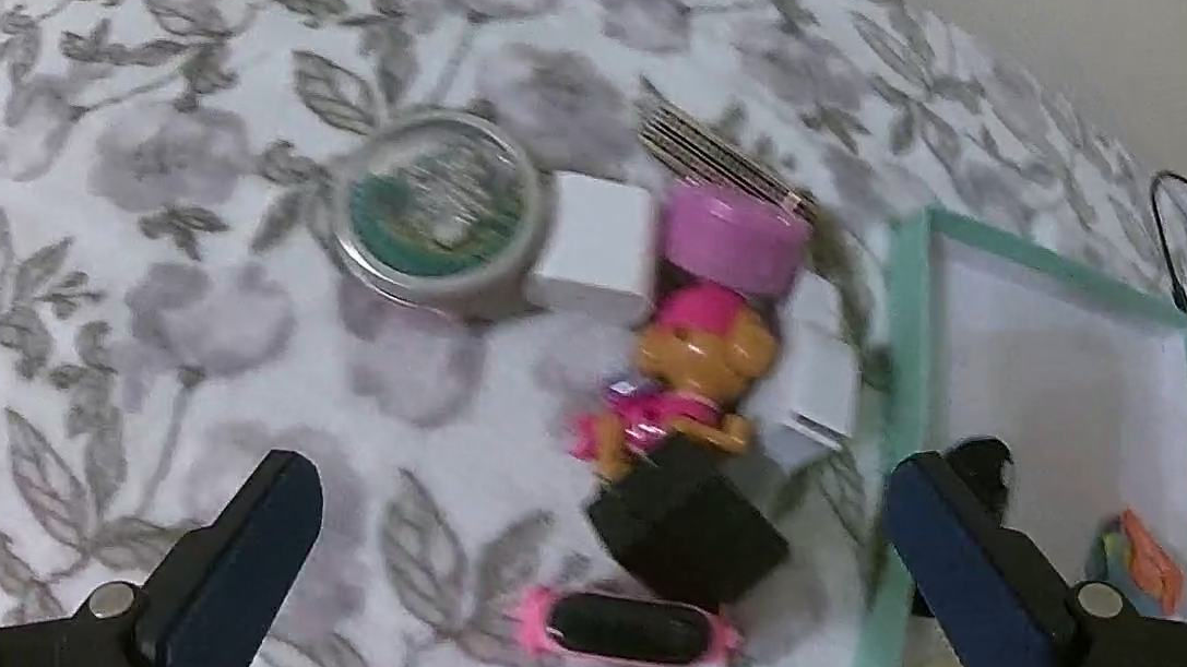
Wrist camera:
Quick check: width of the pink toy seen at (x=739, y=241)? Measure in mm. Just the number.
31
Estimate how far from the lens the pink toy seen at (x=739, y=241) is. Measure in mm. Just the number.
221
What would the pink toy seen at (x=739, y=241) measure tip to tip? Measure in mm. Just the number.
50
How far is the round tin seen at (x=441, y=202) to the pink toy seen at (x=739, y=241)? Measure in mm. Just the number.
99
